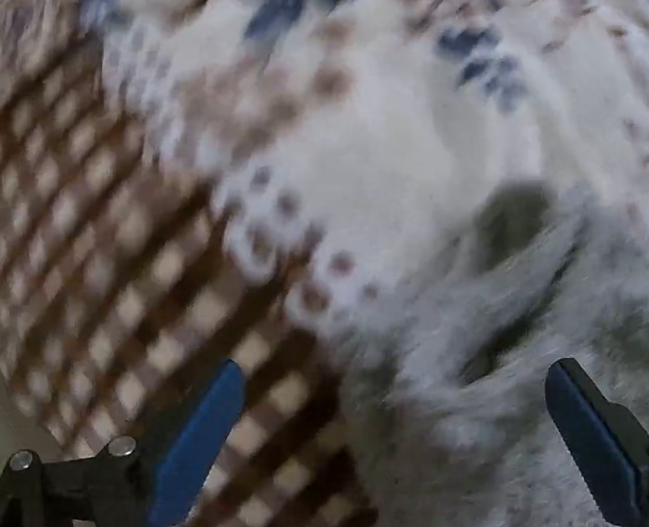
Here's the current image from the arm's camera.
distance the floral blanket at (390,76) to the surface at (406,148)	0.05 m
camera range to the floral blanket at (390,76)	0.21 m
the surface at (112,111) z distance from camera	0.20 m
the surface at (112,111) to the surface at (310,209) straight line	0.14 m
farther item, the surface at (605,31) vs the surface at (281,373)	the surface at (605,31)
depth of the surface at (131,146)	0.20 m
